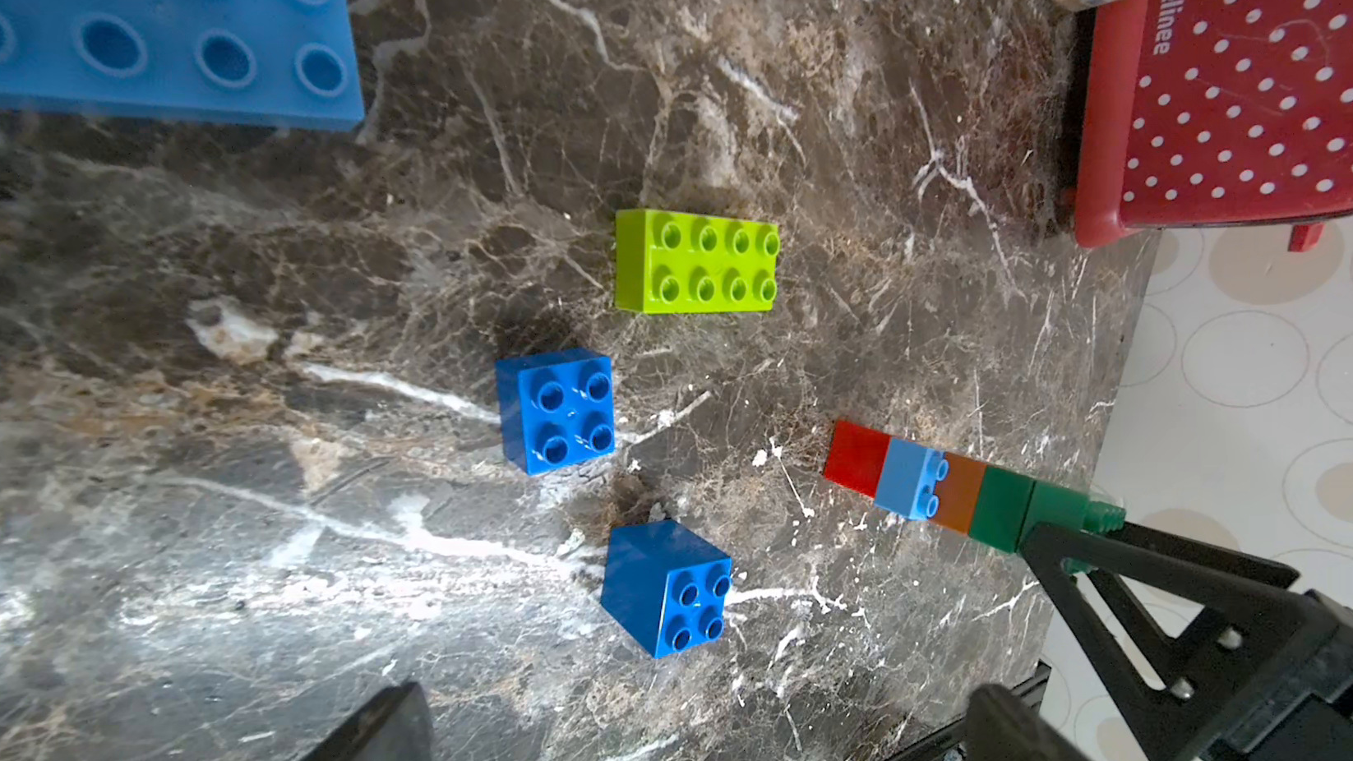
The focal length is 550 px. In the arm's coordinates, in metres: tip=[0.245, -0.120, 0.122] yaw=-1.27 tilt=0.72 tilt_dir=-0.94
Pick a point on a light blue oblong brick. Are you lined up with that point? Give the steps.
Light blue oblong brick: at (132, 19)
Where the gripper would land if lowered vertically: (467, 497)
Offset right in the picture ≈ -0.055 m
Offset up in the picture ≈ 0.111 m
Picture right, in the arm's axes = (cos(yaw), sin(yaw)) = (cos(-1.27), sin(-1.27)) = (0.296, -0.955)
Picture up, in the arm's axes = (-sin(yaw), cos(yaw)) = (0.955, 0.296)
Move = offset right × picture right + offset up × picture up = -0.055 × (0.296, -0.955) + 0.111 × (0.955, 0.296) = (0.090, 0.085) m
Goal = tip + move = (0.245, -0.120) + (0.090, 0.085) = (0.335, -0.035) m
Distance to move = √(0.090² + 0.085²) = 0.124 m
Lined up (within 0.02 m)? 0.124 ≥ 0.02, so no
